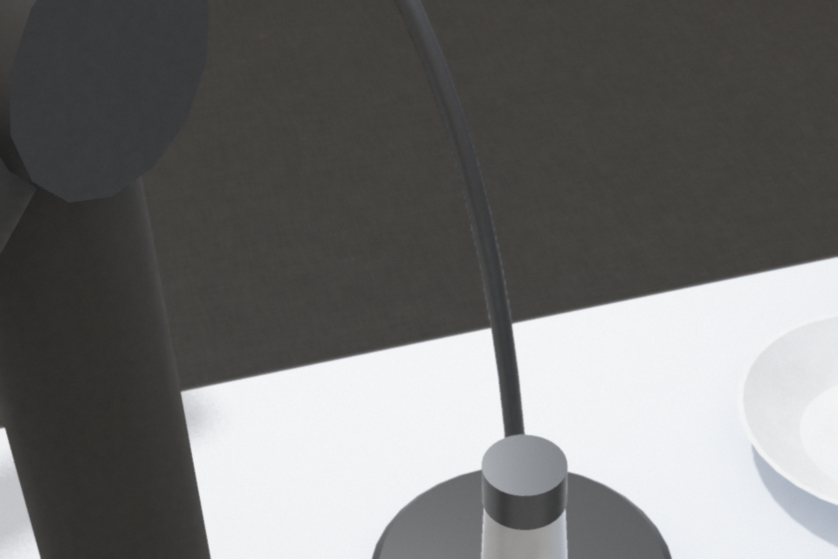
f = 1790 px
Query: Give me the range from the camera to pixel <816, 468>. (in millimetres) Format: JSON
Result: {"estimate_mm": 929}
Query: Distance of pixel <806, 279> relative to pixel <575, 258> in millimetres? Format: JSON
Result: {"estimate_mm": 1086}
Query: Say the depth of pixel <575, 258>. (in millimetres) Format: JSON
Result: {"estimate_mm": 2141}
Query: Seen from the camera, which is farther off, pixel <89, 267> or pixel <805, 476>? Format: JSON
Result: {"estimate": "pixel <805, 476>"}
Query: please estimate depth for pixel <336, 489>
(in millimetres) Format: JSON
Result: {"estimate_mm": 938}
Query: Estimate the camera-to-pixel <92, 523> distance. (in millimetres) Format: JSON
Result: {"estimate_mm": 501}
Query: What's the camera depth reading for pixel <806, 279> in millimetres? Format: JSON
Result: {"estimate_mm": 1057}
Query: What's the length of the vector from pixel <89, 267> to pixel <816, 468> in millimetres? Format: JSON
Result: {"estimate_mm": 571}
